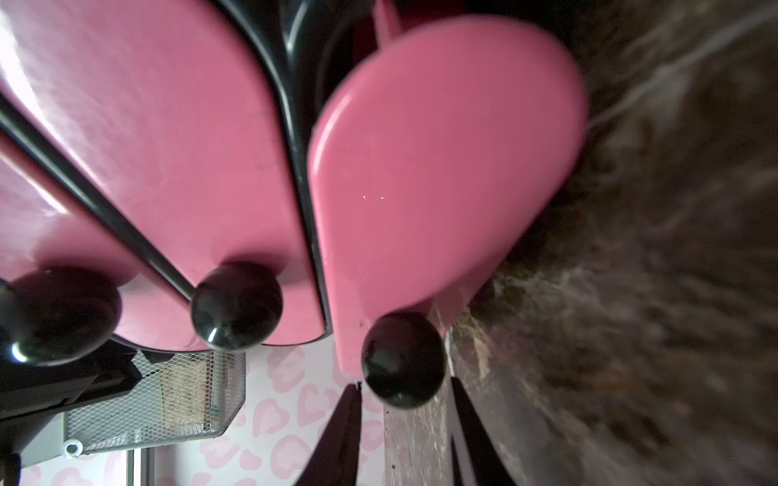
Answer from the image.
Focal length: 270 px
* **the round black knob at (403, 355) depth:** 0.09 m
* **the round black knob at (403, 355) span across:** 0.03 m
